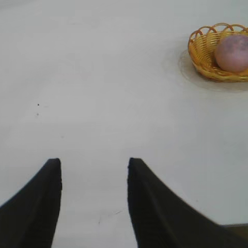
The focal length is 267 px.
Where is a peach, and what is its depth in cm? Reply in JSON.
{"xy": [235, 53], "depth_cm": 41.3}
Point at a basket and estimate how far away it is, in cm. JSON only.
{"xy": [200, 56], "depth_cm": 45.1}
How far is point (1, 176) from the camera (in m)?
0.348
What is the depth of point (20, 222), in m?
0.071
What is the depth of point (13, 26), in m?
0.527
